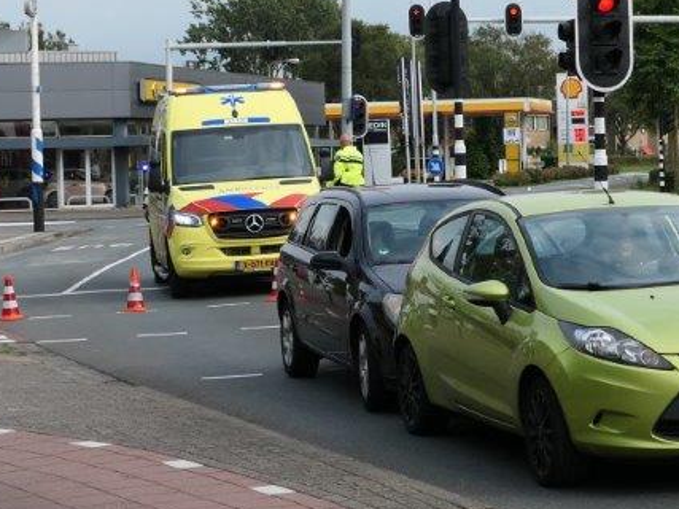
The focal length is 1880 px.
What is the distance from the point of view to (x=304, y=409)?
13.3 m

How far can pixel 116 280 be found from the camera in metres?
29.0

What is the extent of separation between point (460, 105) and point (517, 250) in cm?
1390

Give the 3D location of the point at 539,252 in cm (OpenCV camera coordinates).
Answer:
(110, -1, 1030)

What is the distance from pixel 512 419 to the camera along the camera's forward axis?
10.0 m

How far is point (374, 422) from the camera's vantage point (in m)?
12.5

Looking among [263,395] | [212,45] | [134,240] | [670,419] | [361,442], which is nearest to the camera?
[670,419]

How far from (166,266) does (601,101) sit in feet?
27.8

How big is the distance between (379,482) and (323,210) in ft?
20.0

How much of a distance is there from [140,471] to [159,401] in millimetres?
3750

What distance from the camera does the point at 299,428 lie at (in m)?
12.3

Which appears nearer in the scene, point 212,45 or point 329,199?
point 329,199

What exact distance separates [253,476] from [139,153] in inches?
2569

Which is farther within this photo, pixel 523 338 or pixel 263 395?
pixel 263 395

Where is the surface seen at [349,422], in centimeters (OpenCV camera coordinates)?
(7, 111, 1254)

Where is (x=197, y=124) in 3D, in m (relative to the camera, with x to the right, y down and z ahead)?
(-1.87, -1.72, 25.16)

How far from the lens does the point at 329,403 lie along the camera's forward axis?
13.6 meters

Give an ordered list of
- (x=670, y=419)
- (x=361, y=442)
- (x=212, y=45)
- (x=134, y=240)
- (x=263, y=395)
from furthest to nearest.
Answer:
(x=212, y=45) > (x=134, y=240) > (x=263, y=395) > (x=361, y=442) > (x=670, y=419)

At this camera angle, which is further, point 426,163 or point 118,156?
point 118,156

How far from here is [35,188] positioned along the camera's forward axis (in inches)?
1990

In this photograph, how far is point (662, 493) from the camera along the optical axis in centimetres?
932

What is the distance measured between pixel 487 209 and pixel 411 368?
125 centimetres

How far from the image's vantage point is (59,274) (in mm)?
31083
